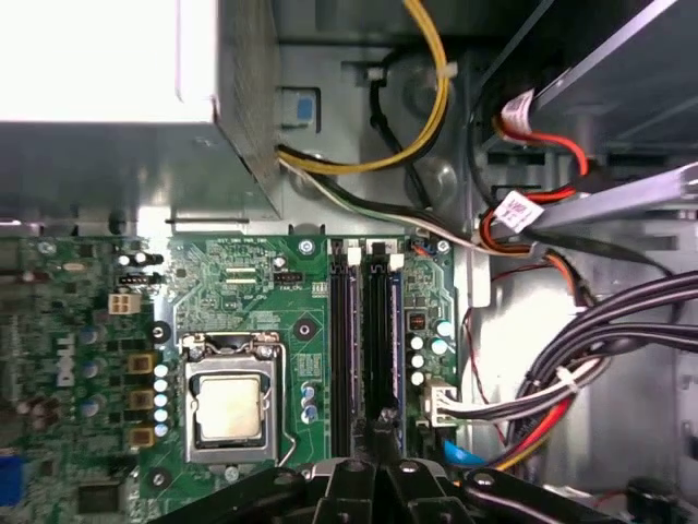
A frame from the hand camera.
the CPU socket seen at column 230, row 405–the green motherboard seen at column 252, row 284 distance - 6.2 cm.
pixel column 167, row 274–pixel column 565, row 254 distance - 20.5 cm.
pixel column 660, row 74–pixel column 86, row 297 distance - 26.8 cm.
